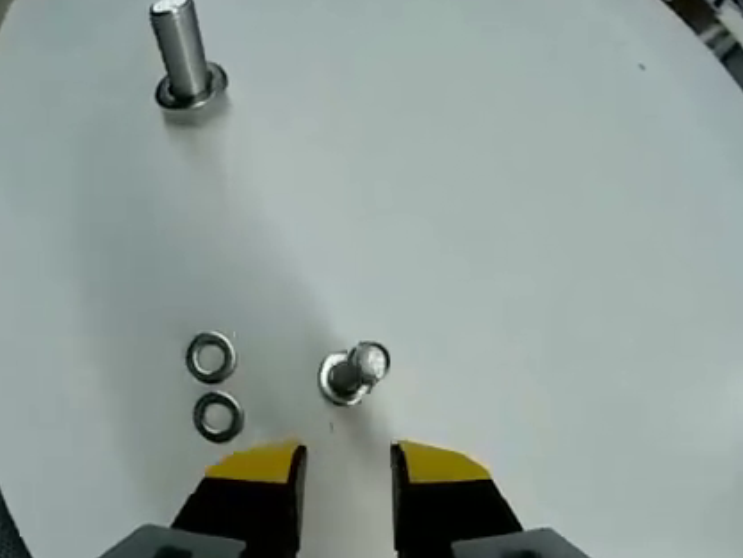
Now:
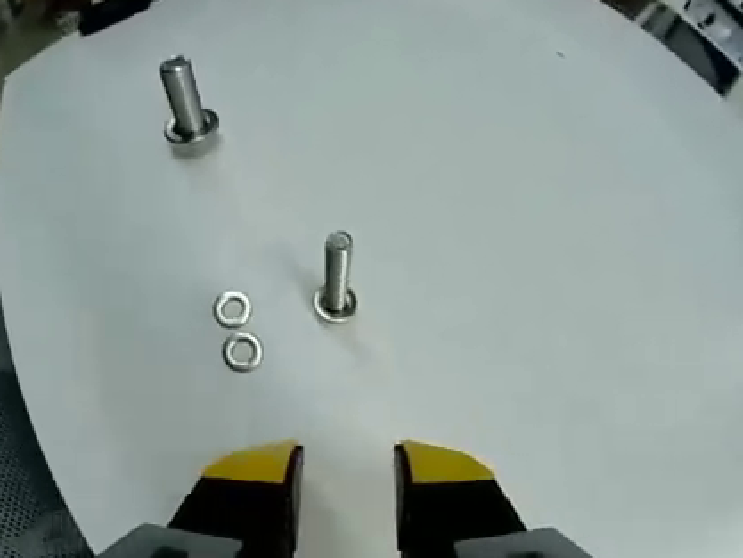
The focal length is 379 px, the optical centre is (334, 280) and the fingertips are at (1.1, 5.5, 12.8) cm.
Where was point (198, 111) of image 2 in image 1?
[200, 67]
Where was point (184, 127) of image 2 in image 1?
[180, 88]
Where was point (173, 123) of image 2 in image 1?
[168, 81]
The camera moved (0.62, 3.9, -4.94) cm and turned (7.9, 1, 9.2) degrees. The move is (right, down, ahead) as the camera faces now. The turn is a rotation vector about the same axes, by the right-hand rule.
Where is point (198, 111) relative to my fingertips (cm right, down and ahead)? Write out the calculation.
Match in image 1: (200, 67)
Lens distortion: significant, but it mostly cancels in the depth
With the camera's turn undone = (200, 67) rotated by (-7.9, -1, -9.2) degrees = (174, 153)
Shift in y = 153 - 111 = 42 px
Pixels from centre = 153 - 280 = -127 px
Depth = (focal length × move down - pixels from centre × move ahead) / shift = (379 × 3.9 - (-127) × (-4.94)) / 42 = (1478.1 - 627.38) / 42 = 850.72 / 42 = 20.3 cm
Right of the camera ≈ -8.2 cm
Down from the camera ≈ -10.3 cm
Offset = (right, down, depth) - fingertips = (-8.2, -10.3, 20.3) - (1.1, 5.5, 12.8) = (-9.3, -15.8, 7.5) cm
Between the fingers? no
